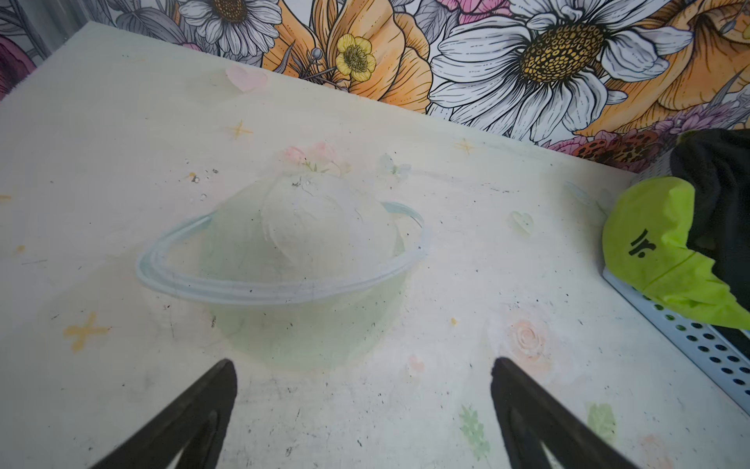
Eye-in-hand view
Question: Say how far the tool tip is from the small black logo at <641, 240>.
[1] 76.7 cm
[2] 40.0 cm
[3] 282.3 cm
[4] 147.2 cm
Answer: 2

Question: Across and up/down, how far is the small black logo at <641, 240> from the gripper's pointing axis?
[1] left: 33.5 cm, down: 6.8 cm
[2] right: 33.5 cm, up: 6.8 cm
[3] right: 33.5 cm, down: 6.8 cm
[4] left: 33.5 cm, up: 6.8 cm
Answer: 3

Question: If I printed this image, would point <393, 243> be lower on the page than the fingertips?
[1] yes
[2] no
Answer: 2

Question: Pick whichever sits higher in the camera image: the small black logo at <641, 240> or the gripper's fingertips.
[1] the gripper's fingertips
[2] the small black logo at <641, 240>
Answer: 2

